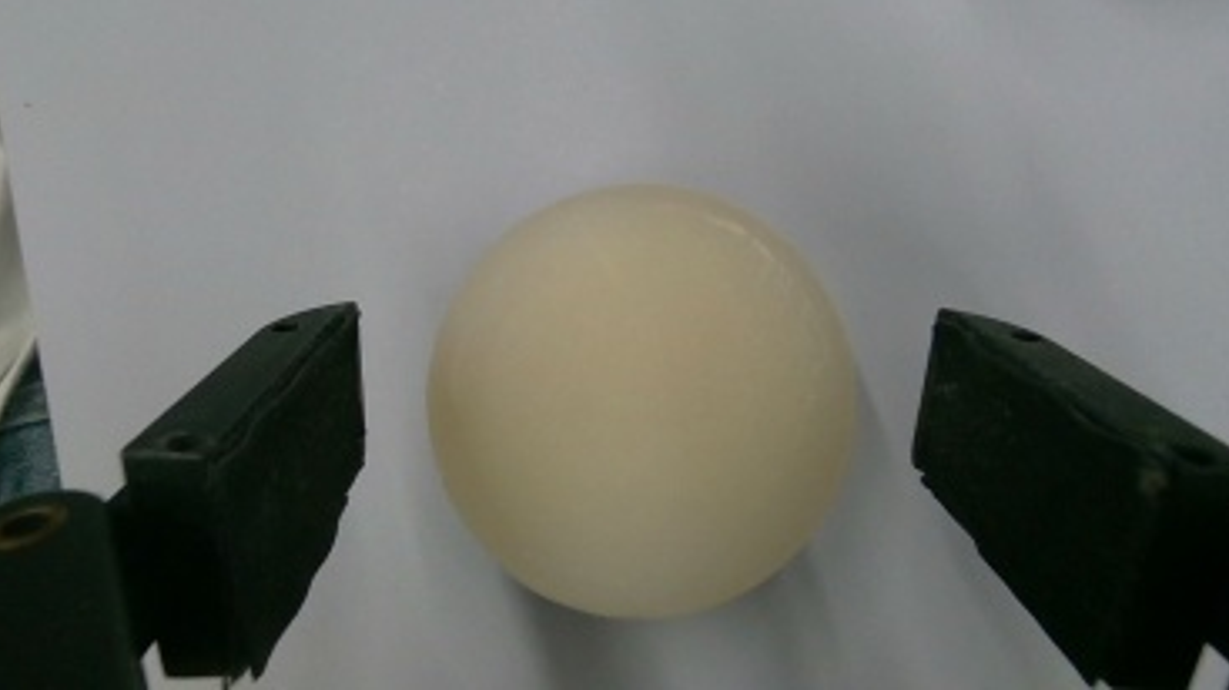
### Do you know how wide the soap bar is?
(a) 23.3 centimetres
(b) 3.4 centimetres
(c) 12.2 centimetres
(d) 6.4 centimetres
(d)

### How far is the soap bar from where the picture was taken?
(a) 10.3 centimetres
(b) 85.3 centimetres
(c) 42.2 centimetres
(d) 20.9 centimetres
(a)

